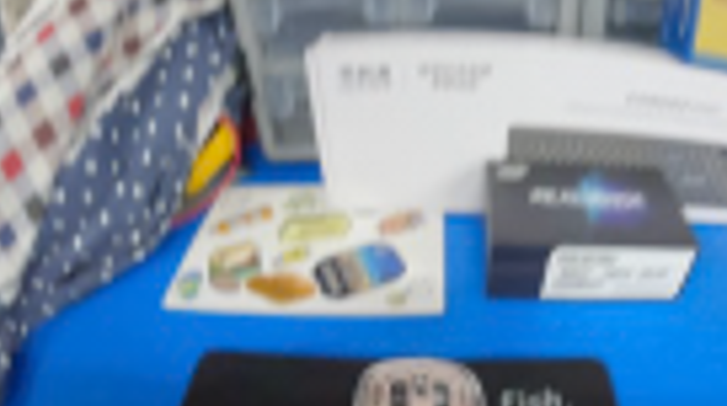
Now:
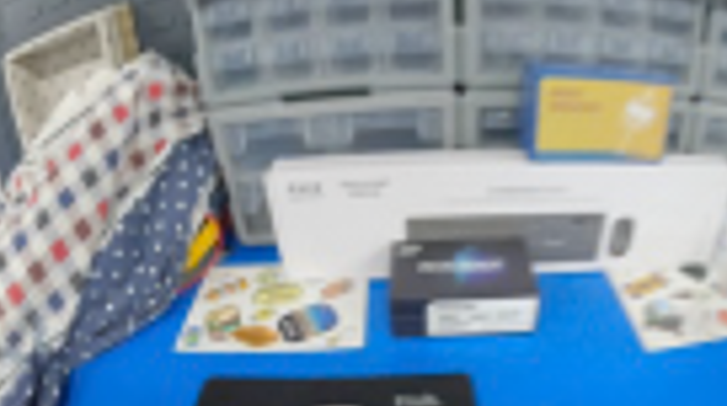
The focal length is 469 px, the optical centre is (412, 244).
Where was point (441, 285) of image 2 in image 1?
[566, 225]
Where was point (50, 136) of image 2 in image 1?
[28, 26]
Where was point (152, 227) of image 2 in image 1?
[142, 131]
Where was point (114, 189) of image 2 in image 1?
[95, 82]
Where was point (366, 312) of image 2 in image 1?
[444, 260]
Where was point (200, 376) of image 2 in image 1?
[198, 345]
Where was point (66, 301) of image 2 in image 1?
[19, 236]
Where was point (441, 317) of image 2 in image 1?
[563, 272]
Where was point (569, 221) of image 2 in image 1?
[716, 154]
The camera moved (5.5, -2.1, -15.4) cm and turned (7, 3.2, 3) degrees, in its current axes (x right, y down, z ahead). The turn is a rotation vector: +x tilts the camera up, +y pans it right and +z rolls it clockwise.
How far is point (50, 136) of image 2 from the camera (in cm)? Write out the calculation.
In image 1: (28, 26)
Lens distortion: too large to triangulate
Estimated depth ~ 45.9 cm
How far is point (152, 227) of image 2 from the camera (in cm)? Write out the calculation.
In image 1: (142, 131)
Lens distortion: too large to triangulate
Estimated depth ~ 47.2 cm
